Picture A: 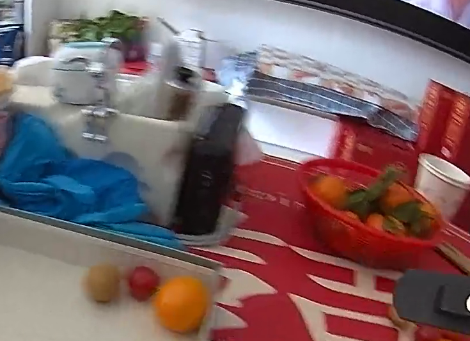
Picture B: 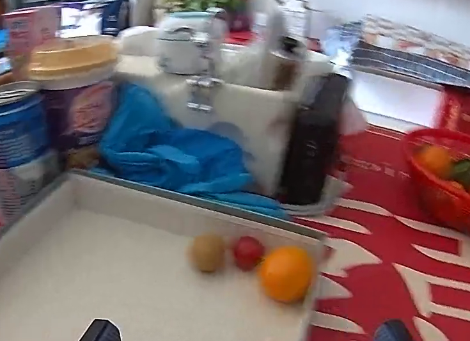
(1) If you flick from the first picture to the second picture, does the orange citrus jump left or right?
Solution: right
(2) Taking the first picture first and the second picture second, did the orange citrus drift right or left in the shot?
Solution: right
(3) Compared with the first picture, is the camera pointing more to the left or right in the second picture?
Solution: left
